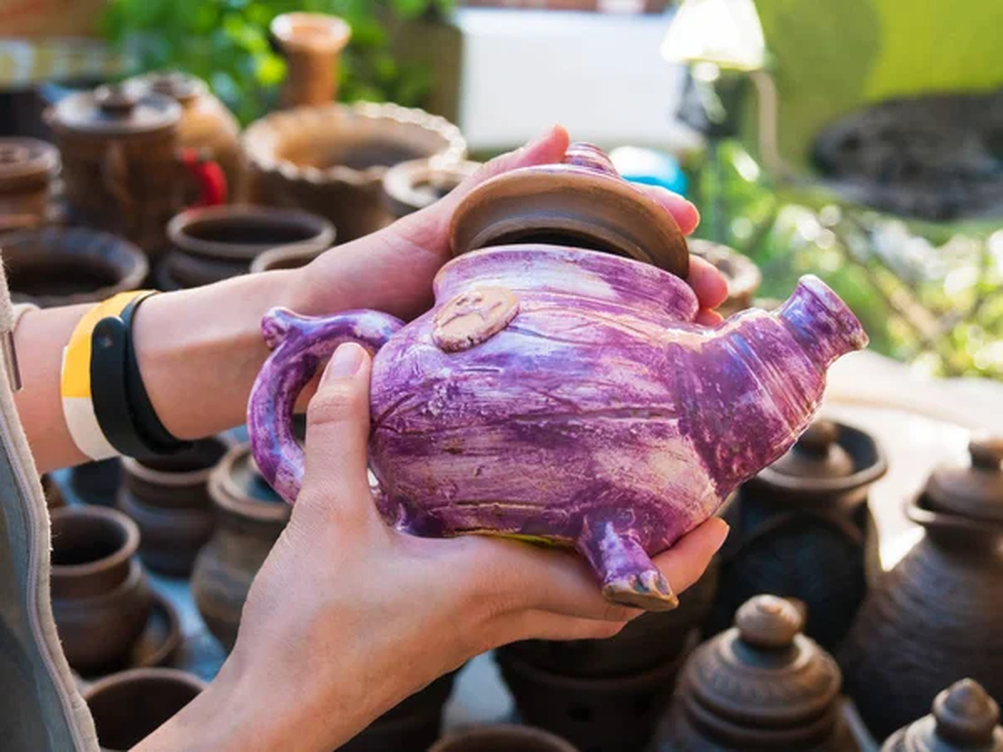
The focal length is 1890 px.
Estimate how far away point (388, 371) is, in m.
0.68
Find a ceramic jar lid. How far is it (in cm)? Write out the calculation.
Pixel: (570, 213)
Edges: (462, 201), (677, 226)
Size in the image = √((677 - 462)² + (226 - 201)²) = 216 px
True size ≈ 8.1 cm
Distance from the camera = focal length × true size / size in the image = 1890 × 8.1 / 216 = 70.9 cm
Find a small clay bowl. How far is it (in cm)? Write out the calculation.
Pixel: (97, 585)
Edges: (91, 507), (104, 667)
Size in the image = √((104 - 91)² + (667 - 507)²) = 161 px
True size ≈ 8.3 cm
Distance from the camera = focal length × true size / size in the image = 1890 × 8.3 / 161 = 97.4 cm
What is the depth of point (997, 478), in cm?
89.3
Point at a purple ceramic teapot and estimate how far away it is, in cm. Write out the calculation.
Pixel: (564, 381)
Edges: (253, 391), (865, 341)
Size in the image = √((865 - 253)² + (391 - 341)²) = 614 px
True size ≈ 21.8 cm
Distance from the camera = focal length × true size / size in the image = 1890 × 21.8 / 614 = 67.1 cm
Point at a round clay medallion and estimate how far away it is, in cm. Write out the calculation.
Pixel: (473, 318)
Edges: (433, 340), (514, 296)
Size in the image = √((514 - 433)² + (340 - 296)²) = 92 px
True size ≈ 3.2 cm
Distance from the camera = focal length × true size / size in the image = 1890 × 3.2 / 92 = 65.7 cm
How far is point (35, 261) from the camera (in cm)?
113.1
